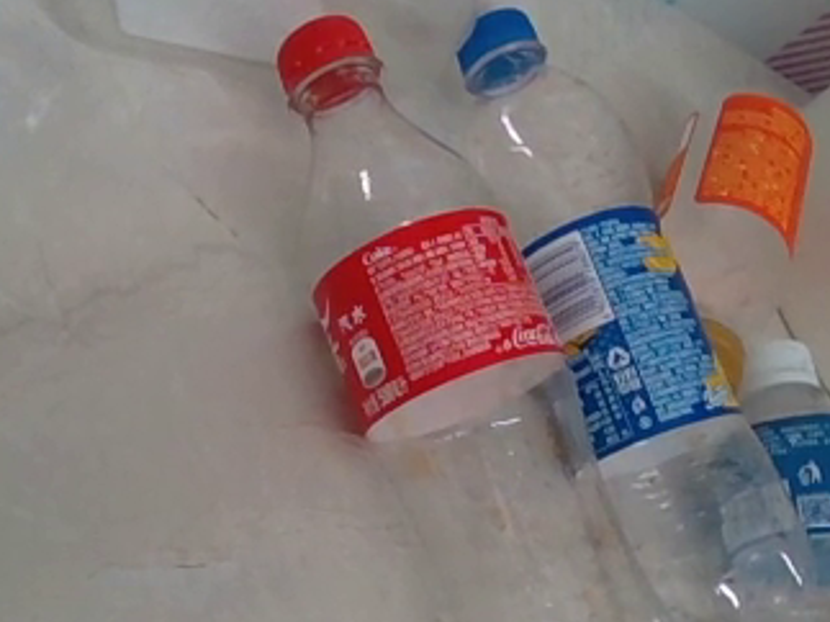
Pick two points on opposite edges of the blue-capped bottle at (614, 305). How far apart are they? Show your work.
Physical span ≈ 22.9 cm
Edges: (488, 13), (747, 612)
Span in the image = √((747 − 488)² + (612 − 13)²) = 653 px
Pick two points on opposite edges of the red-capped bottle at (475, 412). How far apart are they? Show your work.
Physical span ≈ 6.3 cm
Edges: (378, 454), (567, 374)
Span in the image = √((567 − 378)² + (454 − 374)²) = 205 px
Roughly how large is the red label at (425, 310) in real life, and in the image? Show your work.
Physical span ≈ 5.8 cm
Edges: (333, 349), (525, 270)
Span in the image = √((525 − 333)² + (349 − 270)²) = 208 px
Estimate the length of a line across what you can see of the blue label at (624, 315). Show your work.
Physical span ≈ 7.5 cm
Edges: (588, 216), (667, 431)
Span in the image = √((667 − 588)² + (431 − 216)²) = 229 px
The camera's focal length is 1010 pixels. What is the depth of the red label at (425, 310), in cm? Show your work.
Depth = focal length × physical span ÷ span in the image = 1010 × 5.8 ÷ 208 = 28.2 cm
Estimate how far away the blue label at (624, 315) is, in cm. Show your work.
Depth = focal length × physical span ÷ span in the image = 1010 × 7.5 ÷ 229 = 33.1 cm
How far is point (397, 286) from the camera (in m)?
0.272
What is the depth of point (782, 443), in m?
0.361
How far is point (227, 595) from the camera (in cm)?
26.3
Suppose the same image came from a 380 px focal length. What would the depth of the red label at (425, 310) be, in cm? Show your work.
Depth = focal length × physical span ÷ span in the image = 380 × 5.8 ÷ 208 = 10.6 cm
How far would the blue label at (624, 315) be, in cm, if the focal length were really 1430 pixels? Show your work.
Depth = focal length × physical span ÷ span in the image = 1430 × 7.5 ÷ 229 = 46.8 cm
